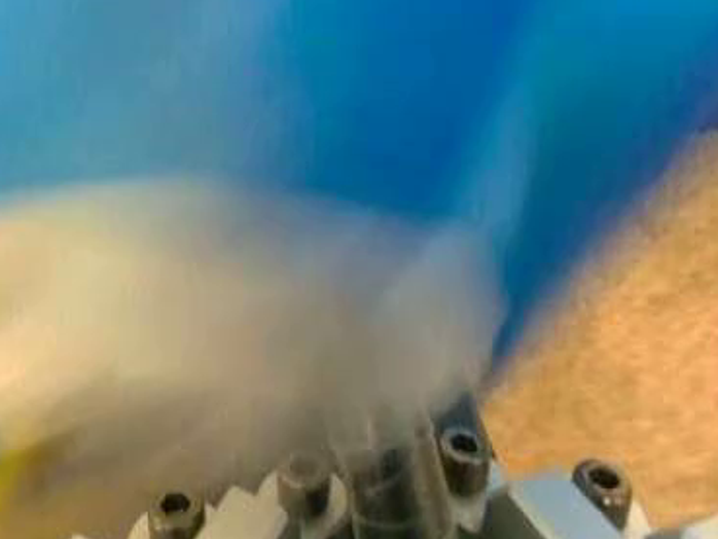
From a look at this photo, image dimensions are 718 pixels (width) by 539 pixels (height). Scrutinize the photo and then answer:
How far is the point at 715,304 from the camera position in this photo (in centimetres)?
45.9

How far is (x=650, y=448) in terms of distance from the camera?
0.420m

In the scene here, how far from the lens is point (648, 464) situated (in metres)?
0.414

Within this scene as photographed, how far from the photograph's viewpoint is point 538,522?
83 millimetres

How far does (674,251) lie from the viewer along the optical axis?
0.483m

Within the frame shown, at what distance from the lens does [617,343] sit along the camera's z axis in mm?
459
